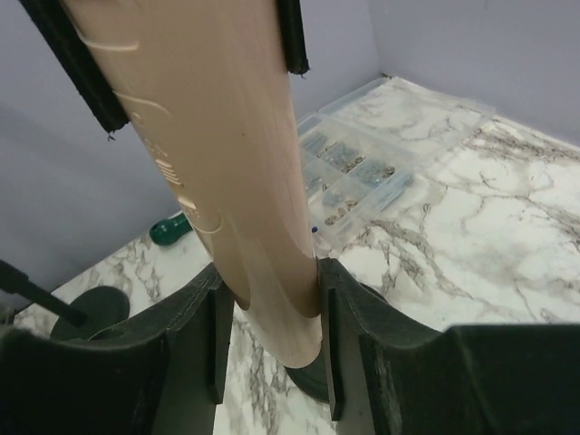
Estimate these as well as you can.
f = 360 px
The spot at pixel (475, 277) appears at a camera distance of 12.8 inches.
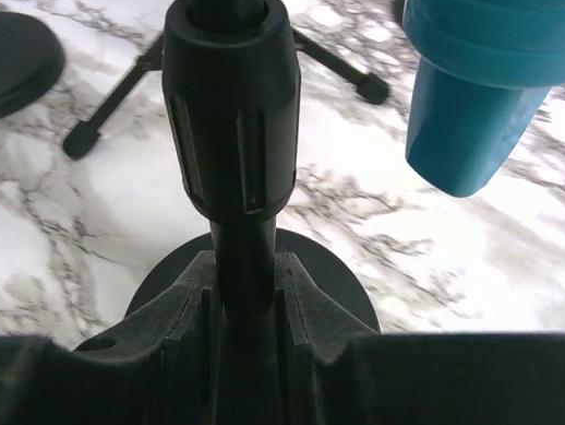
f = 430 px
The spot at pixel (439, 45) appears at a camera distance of 2.9 inches.
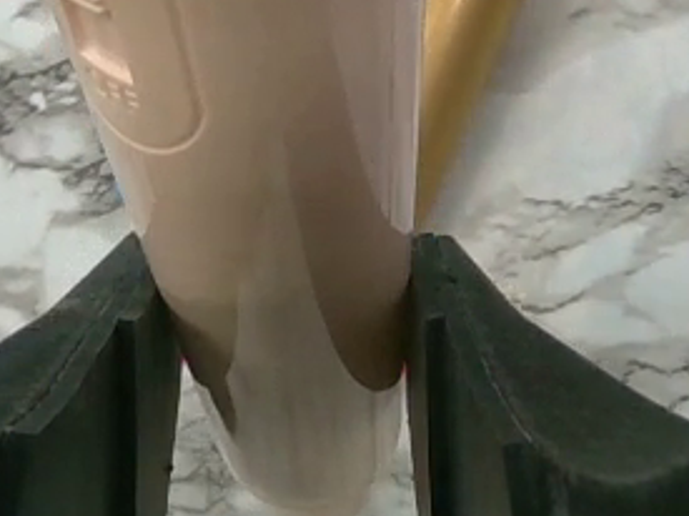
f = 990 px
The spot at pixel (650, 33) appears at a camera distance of 10.6 inches.
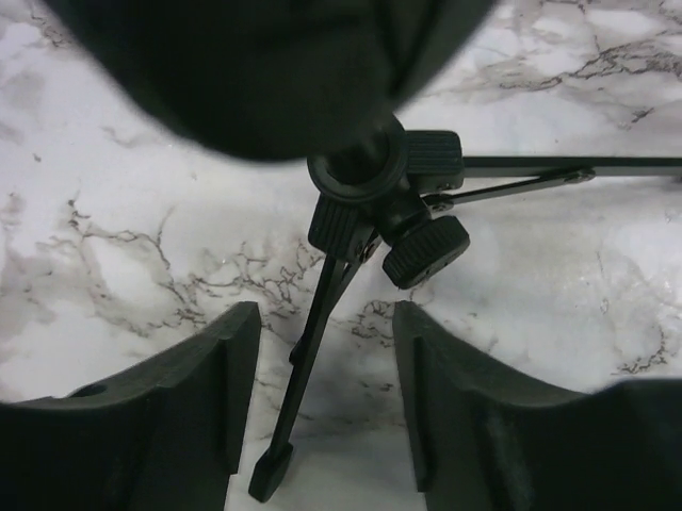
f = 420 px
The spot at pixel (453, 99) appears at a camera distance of 6.3 inches.
